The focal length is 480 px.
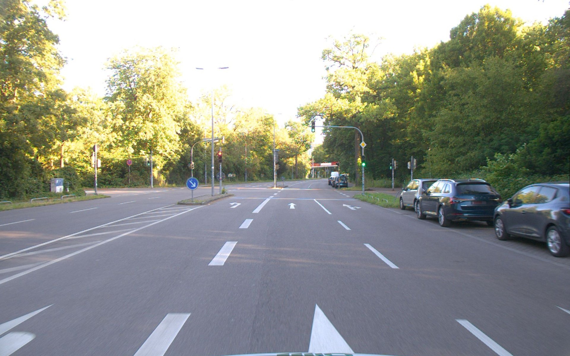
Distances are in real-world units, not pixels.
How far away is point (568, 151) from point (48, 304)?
20.9 m

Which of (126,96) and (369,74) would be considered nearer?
(126,96)

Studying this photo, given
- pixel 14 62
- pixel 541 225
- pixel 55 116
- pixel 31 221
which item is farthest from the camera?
pixel 55 116

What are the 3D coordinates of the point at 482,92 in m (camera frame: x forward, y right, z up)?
(30.76, 12.37, 5.07)

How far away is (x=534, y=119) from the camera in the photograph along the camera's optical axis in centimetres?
2898

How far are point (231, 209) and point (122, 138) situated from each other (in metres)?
35.4

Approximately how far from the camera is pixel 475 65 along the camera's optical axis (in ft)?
102

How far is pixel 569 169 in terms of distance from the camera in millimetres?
19966

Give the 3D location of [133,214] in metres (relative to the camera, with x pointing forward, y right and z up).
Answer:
(18.55, -6.06, -1.46)

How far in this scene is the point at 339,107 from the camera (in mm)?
55327

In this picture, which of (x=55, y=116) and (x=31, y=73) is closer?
(x=31, y=73)

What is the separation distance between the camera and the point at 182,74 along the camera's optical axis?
55.4m

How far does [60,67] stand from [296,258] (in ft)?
88.9

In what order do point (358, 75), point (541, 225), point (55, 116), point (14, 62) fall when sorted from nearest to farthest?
point (541, 225) → point (14, 62) → point (55, 116) → point (358, 75)

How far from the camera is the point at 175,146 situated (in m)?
54.7

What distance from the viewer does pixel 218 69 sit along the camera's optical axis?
33.6 m

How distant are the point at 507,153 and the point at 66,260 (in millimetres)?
23692

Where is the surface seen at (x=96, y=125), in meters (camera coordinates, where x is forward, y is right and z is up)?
(39.90, -16.05, 3.96)

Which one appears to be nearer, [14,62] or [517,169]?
[517,169]

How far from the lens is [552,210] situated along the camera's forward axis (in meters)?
9.86

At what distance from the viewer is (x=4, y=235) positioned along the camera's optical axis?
39.9 feet

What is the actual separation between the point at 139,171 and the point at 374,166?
3272cm

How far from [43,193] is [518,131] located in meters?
32.8
